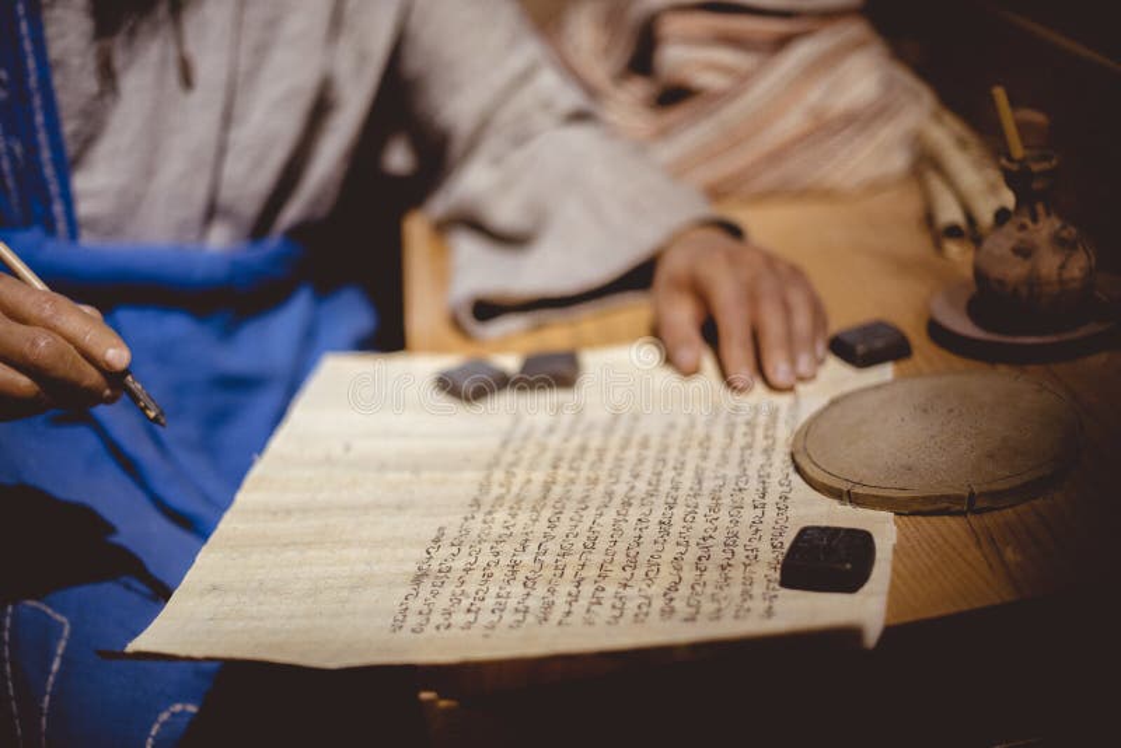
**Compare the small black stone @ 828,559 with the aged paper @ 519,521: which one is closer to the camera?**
small black stone

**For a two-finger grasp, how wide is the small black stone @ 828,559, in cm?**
5.1

